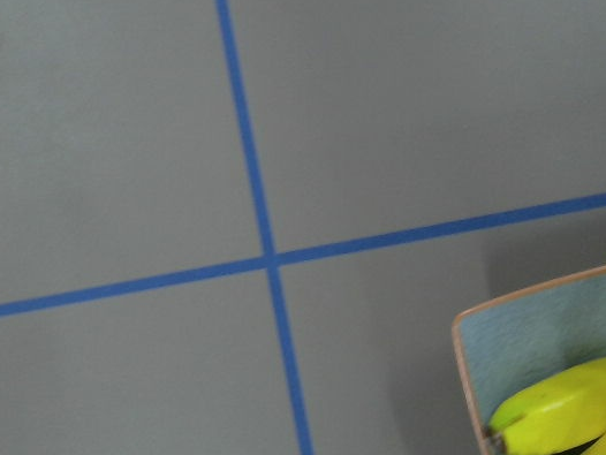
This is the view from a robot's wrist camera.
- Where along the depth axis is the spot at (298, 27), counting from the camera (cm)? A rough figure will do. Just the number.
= 43
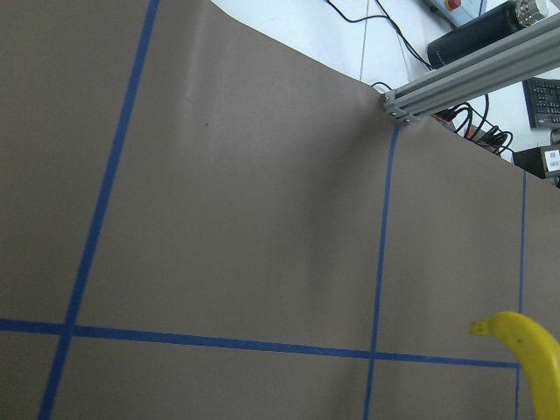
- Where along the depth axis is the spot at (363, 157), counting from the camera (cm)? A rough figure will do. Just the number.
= 62
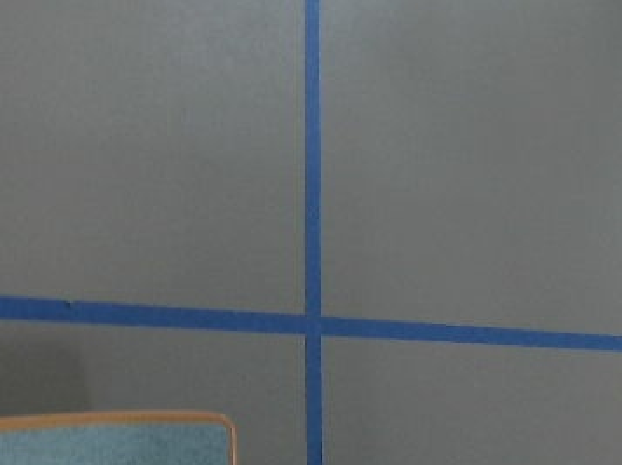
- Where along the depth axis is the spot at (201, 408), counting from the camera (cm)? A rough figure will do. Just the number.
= 39
